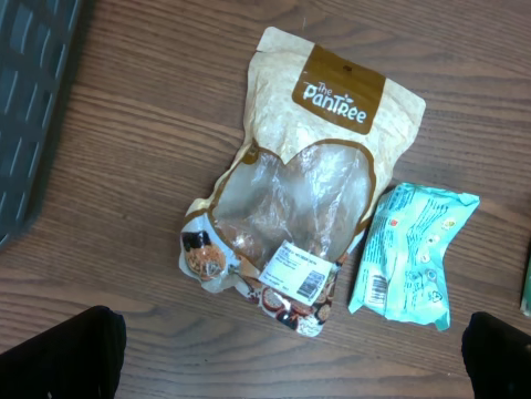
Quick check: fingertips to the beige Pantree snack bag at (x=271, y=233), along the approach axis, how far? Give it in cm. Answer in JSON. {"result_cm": 16.6}
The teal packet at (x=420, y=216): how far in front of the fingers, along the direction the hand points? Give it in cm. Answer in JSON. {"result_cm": 18.1}
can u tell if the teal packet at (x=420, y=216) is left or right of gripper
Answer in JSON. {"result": "right"}
